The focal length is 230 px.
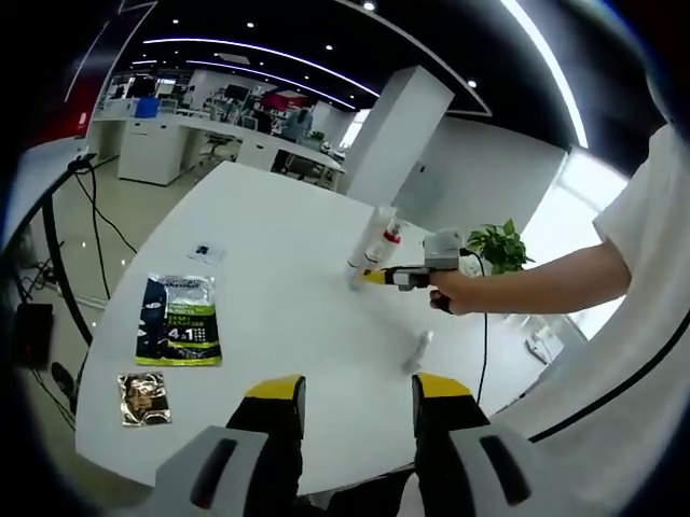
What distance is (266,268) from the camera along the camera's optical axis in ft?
1.319

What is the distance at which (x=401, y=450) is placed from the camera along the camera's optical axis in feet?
0.727

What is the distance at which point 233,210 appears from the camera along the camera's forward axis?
20.23 inches

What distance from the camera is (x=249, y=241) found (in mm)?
442

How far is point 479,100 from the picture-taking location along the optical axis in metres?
2.118

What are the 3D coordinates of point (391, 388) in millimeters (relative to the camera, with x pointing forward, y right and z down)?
(308, 55, 174)

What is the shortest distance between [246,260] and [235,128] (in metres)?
2.886

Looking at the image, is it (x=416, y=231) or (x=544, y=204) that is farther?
(x=544, y=204)

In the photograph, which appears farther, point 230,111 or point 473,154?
point 230,111

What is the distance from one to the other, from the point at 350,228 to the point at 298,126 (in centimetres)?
371.2

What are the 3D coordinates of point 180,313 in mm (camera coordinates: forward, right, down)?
(230, -229, 54)

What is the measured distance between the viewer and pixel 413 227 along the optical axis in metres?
1.356

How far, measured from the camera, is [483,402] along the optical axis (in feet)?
1.169

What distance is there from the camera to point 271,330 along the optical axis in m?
0.298

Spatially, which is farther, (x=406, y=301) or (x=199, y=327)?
(x=406, y=301)

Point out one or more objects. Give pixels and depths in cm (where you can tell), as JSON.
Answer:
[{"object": "small bottle", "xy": [419, 350], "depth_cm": 38.5}, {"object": "small brown packet", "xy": [143, 397]}, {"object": "dark green sachet", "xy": [179, 319], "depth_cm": 22.4}, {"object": "potted plant", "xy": [498, 249], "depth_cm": 97.1}, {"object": "small card", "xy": [205, 254], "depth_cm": 34.3}]

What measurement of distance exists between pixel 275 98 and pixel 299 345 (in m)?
5.273

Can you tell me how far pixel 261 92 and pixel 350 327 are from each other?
597.8 cm
